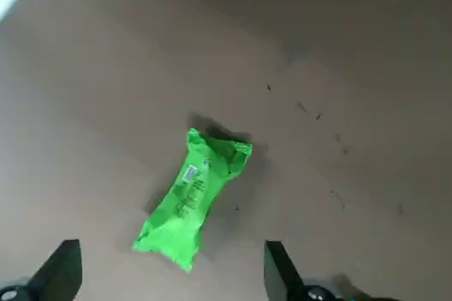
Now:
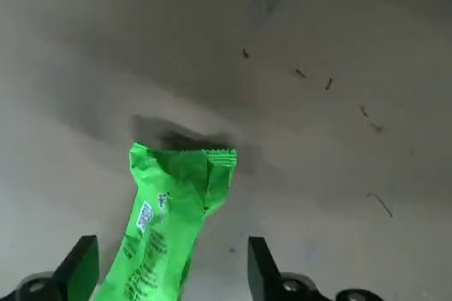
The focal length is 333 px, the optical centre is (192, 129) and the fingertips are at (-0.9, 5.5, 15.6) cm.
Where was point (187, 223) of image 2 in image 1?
[218, 177]
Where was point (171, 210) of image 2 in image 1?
[210, 168]
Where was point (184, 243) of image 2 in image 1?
[214, 188]
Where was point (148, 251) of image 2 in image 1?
[191, 190]
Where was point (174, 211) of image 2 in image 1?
[212, 169]
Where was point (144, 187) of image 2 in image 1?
[194, 153]
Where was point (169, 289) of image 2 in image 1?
[201, 212]
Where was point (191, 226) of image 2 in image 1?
[220, 179]
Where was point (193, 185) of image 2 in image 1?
[224, 158]
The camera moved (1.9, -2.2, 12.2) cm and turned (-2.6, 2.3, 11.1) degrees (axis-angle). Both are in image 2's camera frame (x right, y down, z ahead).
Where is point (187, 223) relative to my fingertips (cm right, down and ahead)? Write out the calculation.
Match in image 1: (218, 177)
Lens distortion: small
Without the rotation = (218, 177) rotated by (2.6, -2.3, -11.1) degrees = (212, 157)
Shift in y = 157 - 223 = -66 px
Pixels from centre = 157 - 129 = 28 px
Depth = (focal length × move down - pixels from centre × move ahead) / shift = (333 × (-2.2) - 28 × 12.2) / (-66) = (-732.6 - 341.6) / (-66) = -1074.2 / (-66) = 16.3 cm
Right of the camera = (x - centre x) × depth / focal length = (187 - 192) × 16.3 / 333 = -0.2 cm
Down from the camera = (y - centre y) × depth / focal length = (223 - 129) × 16.3 / 333 = 4.6 cm
Offset = (right, down, depth) - fingertips = (-0.2, 4.6, 16.3) - (-0.9, 5.5, 15.6) = (0.7, -0.9, 0.7) cm
If I closed now, would that point be between the fingertips? maybe
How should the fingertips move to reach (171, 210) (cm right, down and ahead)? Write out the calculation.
Match in image 1: (210, 168)
Lens distortion: small
Without the rotation = (210, 168) rotated by (2.6, -2.3, -11.1) degrees = (202, 150)
Shift in y = 150 - 210 = -60 px
Pixels from centre = 150 - 129 = 21 px
Depth = (focal length × move down - pixels from centre × move ahead) / shift = (333 × (-2.2) - 21 × 12.2) / (-60) = (-732.6 - 256.2) / (-60) = -988.8 / (-60) = 16.5 cm
Right of the camera = (x - centre x) × depth / focal length = (171 - 192) × 16.5 / 333 = -1.0 cm
Down from the camera = (y - centre y) × depth / focal length = (210 - 129) × 16.5 / 333 = 4.0 cm
Offset = (right, down, depth) - fingertips = (-1.0, 4.0, 16.5) - (-0.9, 5.5, 15.6) = (-0.1, -1.5, 0.9) cm
If I closed now, would that point be between the fingertips? maybe
